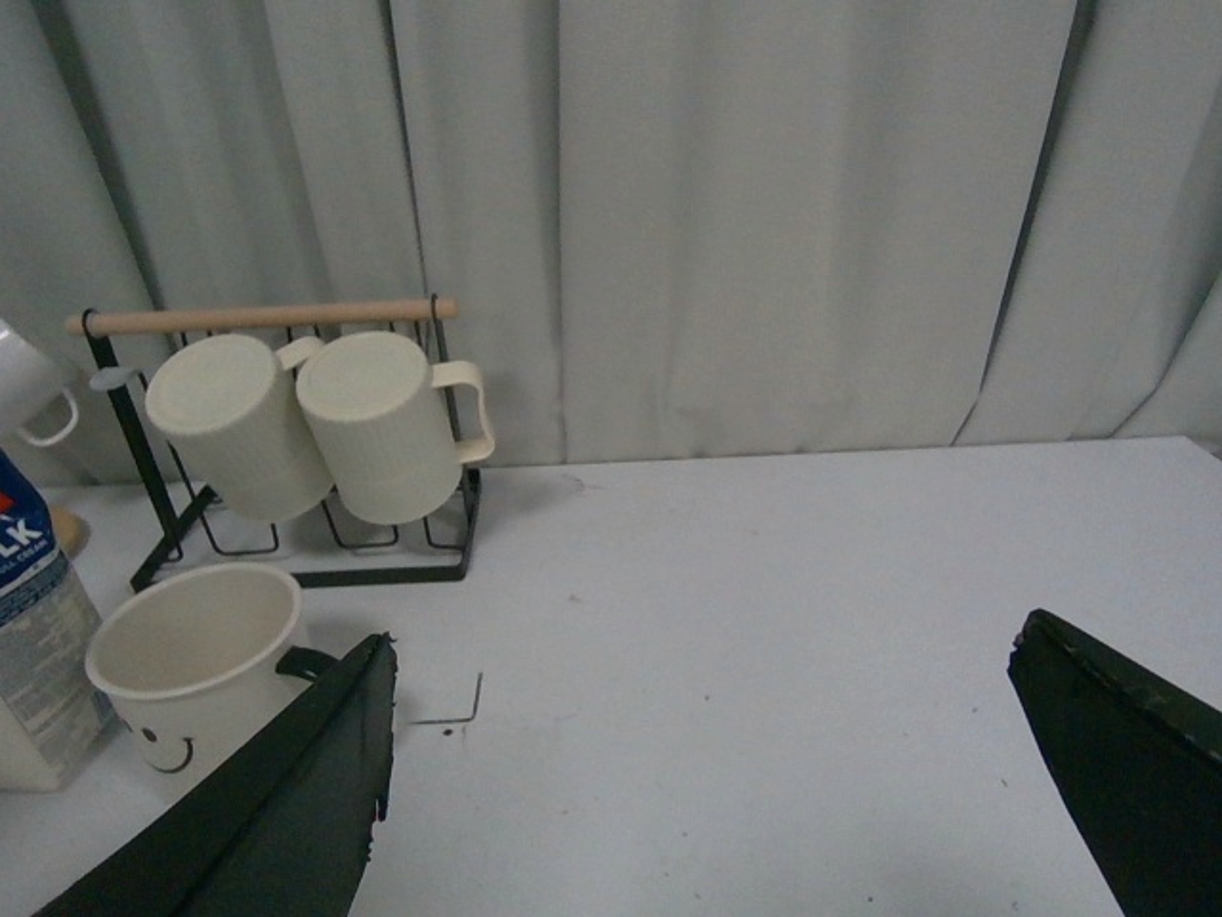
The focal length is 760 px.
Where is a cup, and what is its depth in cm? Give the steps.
Pixel: (367, 390)
Endpoints: (365, 333), (440, 502)
Apparent size = sqrt((440 - 365)**2 + (502 - 333)**2) = 185 px
True size ~ 11.3 cm
Depth = focal length * true size / apparent size = 760 * 11.3 / 185 = 46.4 cm
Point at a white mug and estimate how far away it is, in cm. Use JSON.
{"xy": [188, 654], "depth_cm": 39.0}
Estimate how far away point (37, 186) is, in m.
0.478
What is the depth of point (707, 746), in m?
0.396
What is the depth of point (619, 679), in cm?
43.7
